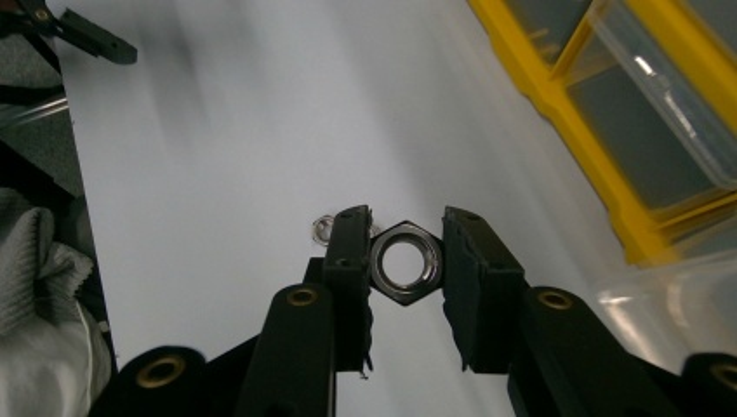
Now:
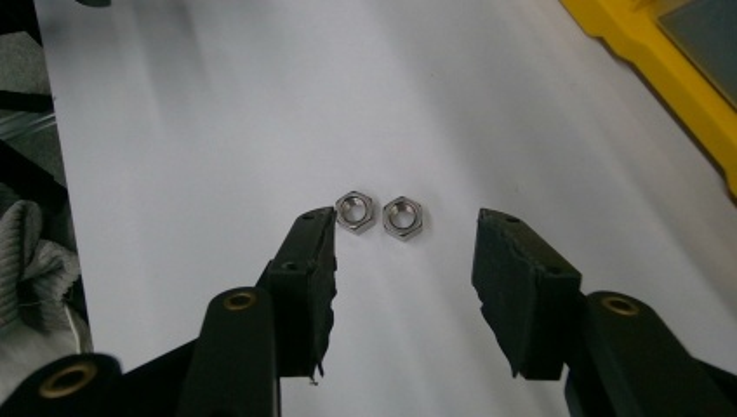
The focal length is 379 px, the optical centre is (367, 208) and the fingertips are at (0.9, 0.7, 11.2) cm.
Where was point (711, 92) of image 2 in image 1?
[599, 151]
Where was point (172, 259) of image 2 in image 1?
[178, 266]
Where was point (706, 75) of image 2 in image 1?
[597, 137]
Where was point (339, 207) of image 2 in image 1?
[315, 228]
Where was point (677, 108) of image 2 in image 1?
[578, 159]
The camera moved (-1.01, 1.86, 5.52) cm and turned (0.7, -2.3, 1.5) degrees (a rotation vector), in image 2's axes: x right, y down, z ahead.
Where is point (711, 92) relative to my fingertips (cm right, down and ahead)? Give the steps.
Match in image 1: (599, 151)
Lens distortion: small
With the camera's turn undone = (599, 151) rotated by (-0.7, 2.3, -1.5) degrees = (618, 148)
Parallax in x = 618 - 711 = -93 px
Pixels from centre = 618 - 367 = 251 px
Depth = (focal length × move right - pixels from centre × move ahead) / parallax = (379 × (-1.01) - 251 × 5.52) / (-93) = (-382.79 - 1385.52) / (-93) = -1768.31 / (-93) = 19.0 cm
Right of the camera ≈ 17.4 cm
Down from the camera ≈ -5.8 cm
Offset = (right, down, depth) - fingertips = (17.4, -5.8, 19.0) - (0.9, 0.7, 11.2) = (16.5, -6.5, 7.8) cm
If I closed now, would that point be between the fingertips? no
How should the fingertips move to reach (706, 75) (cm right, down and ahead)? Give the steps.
Match in image 1: (597, 137)
Lens distortion: small
With the camera's turn undone = (597, 137) rotated by (-0.7, 2.3, -1.5) degrees = (616, 134)
Parallax in x = 616 - 706 = -90 px
Pixels from centre = 616 - 367 = 249 px
Depth = (focal length × move right - pixels from centre × move ahead) / parallax = (379 × (-1.01) - 249 × 5.52) / (-90) = (-382.79 - 1374.48) / (-90) = -1757.27 / (-90) = 19.5 cm
Right of the camera ≈ 17.6 cm
Down from the camera ≈ -6.9 cm
Offset = (right, down, depth) - fingertips = (17.6, -6.9, 19.5) - (0.9, 0.7, 11.2) = (16.7, -7.6, 8.3) cm
If I closed now, would that point be between the fingertips? no
